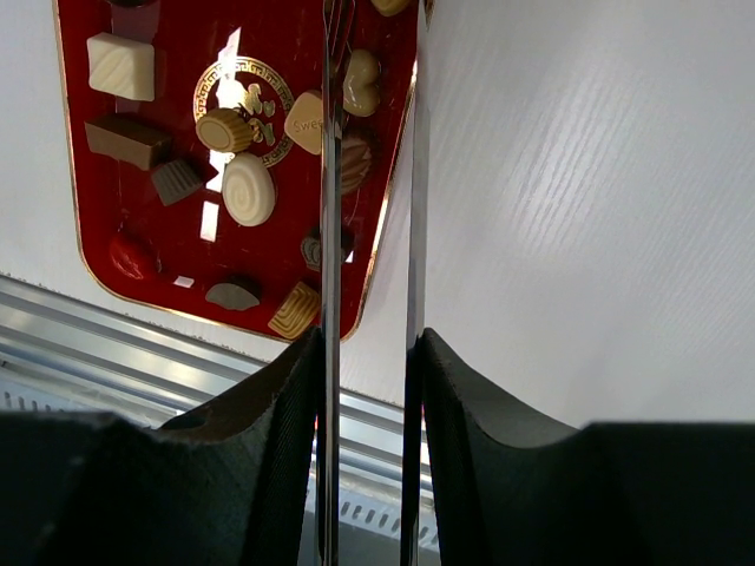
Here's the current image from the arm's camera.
Question: Toward the cream cube at pixel <122, 64> in the image: is the red tray at pixel <116, 199> moved up or down?
Answer: up

Question: Is the chocolate at pixel <119, 138> under 40 mm across? (Y/N)
Answer: Y

Question: So the gripper opens to 68 mm. Is the cream cube at pixel <122, 64> too wide for it? (Y/N)
Answer: N

Question: State which way the red tray at pixel <116, 199> must move sideways for it to be horizontally centred in the photo.
Answer: right

